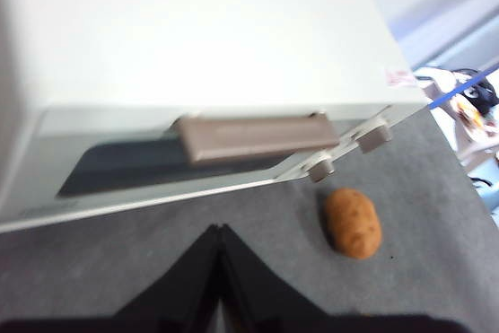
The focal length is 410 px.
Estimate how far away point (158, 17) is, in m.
0.238
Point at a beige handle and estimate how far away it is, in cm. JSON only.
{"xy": [213, 141], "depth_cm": 23.6}
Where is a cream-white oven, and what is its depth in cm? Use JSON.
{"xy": [136, 74], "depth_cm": 21.1}
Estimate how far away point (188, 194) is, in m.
0.411
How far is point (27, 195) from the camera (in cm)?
26.4
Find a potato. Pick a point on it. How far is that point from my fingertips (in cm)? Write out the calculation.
Where the fingertips would meet: at (221, 253), depth ~ 12.3 cm
Potato: at (354, 226), depth ~ 49.4 cm
Forward = object depth - fingertip depth = 49.4 - 12.3 = 37.1 cm
Right of the fingertips ~ 16.3 cm
Down from the fingertips ~ 5.6 cm
Straight-line distance = sqrt(forward**2 + right**2 + down**2) = sqrt(37.1**2 + 16.3**2 + 5.6**2) = 40.9 cm
